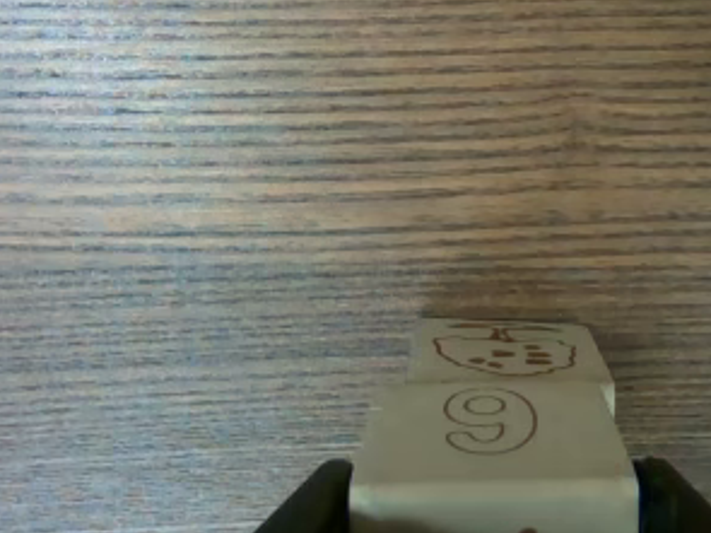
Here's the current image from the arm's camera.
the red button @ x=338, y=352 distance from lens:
Not in this picture
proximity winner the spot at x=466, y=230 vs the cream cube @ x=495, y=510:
The cream cube @ x=495, y=510
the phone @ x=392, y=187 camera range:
Phone not found
